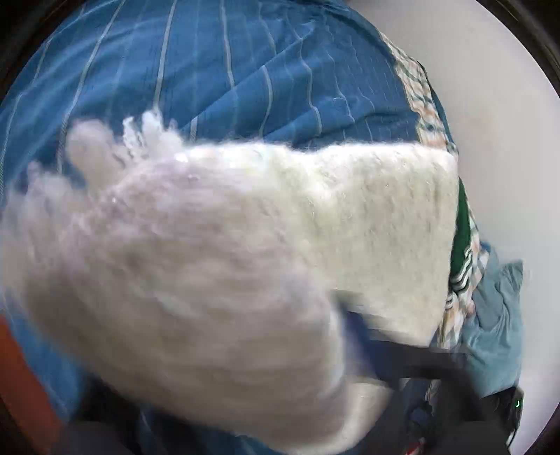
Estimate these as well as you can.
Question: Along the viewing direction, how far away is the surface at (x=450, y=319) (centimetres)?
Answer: Roughly 51.0 cm.

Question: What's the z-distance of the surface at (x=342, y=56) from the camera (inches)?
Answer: Roughly 10.1 in.

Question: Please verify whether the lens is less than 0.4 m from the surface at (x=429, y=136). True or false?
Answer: False.

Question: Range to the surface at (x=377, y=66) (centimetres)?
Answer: Roughly 34.3 cm.

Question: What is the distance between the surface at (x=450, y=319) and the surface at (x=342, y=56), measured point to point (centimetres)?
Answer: Roughly 77.4 cm.

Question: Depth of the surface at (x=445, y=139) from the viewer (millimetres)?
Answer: Roughly 699 mm.

